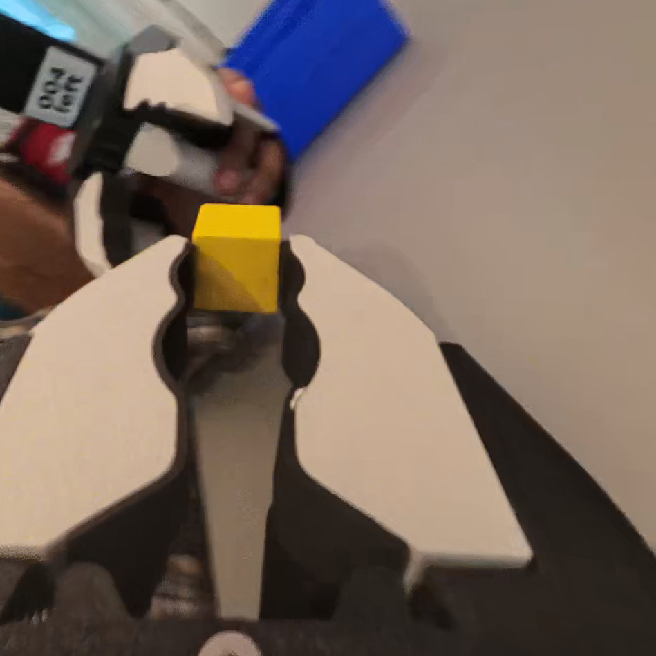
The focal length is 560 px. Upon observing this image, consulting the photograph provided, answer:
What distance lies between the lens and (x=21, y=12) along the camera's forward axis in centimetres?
388.8

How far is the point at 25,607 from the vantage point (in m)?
0.058

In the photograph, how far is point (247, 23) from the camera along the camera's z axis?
466.2 centimetres

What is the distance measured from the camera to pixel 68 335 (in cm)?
8.8

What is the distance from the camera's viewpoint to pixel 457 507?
73mm

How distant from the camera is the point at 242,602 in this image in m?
0.349

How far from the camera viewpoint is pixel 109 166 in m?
0.266

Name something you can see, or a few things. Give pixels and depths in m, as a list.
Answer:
- yellow cube [236, 260]: 0.126 m

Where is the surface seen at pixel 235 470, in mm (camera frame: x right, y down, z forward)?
(-77, 104, 421)

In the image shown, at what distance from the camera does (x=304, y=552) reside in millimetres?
77

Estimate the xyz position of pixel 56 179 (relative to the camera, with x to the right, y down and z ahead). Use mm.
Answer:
(-449, -244, 820)
